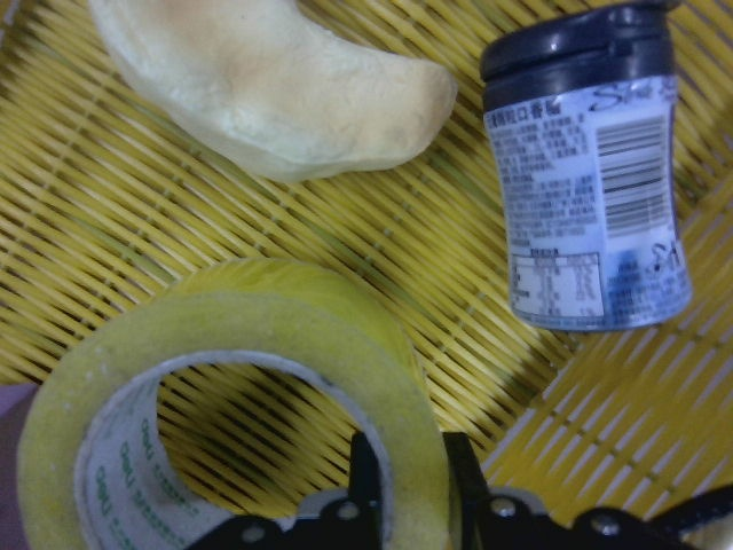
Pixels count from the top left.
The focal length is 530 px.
the point at column 562, row 128 camera range (meters): 0.128
the point at column 45, row 248 camera range (meters): 0.182
the point at column 206, row 377 camera range (meters): 0.191
the point at column 34, row 366 camera range (meters): 0.190
the point at column 514, row 105 camera range (meters): 0.134
the point at column 648, row 215 camera range (meters): 0.131
straight-line distance the point at column 258, row 187 to the point at column 34, row 366 (meters): 0.104
the point at column 258, row 187 depth value (meters): 0.178
